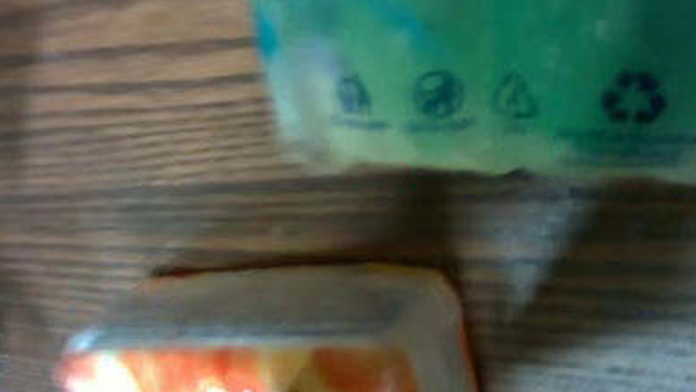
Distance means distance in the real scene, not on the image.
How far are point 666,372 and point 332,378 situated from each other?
0.174ft

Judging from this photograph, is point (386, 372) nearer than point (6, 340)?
Yes

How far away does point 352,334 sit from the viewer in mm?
84

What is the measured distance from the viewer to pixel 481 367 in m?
0.104

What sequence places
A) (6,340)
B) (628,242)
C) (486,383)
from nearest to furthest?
(628,242) < (486,383) < (6,340)

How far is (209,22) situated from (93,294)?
0.081m

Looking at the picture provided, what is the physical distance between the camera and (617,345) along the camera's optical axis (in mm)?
89

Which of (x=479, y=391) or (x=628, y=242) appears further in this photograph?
(x=479, y=391)

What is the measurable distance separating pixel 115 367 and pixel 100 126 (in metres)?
0.045

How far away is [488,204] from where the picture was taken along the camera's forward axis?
88 mm

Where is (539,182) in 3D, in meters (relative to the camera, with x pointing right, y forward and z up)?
(0.028, 0.083, 0.002)

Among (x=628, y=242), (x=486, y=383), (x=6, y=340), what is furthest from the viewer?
(x=6, y=340)

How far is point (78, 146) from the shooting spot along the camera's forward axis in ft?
0.399

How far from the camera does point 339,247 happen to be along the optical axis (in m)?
0.105

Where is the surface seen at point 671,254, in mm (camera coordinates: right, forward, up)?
(46, 79, -8)

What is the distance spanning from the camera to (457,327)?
98mm

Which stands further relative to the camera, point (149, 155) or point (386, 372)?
point (149, 155)

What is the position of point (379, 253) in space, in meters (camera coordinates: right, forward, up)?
(0.006, 0.101, -0.010)

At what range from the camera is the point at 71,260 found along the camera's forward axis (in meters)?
0.142

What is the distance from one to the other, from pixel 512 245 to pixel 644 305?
0.022m

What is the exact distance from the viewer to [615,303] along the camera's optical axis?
0.086 m

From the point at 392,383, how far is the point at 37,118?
0.089 m

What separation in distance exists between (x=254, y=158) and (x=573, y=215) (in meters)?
0.054
